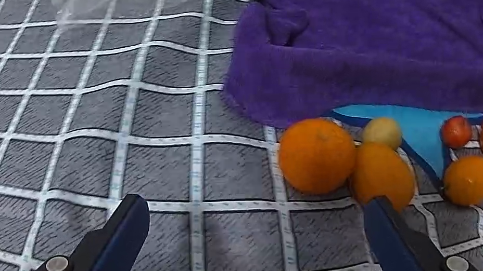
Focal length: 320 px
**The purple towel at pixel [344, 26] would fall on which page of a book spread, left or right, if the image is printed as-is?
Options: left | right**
right

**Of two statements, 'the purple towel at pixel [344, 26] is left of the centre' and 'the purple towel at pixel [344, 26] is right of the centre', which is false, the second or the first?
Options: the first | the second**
the first

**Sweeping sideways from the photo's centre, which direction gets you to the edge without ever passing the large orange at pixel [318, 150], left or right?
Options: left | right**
left

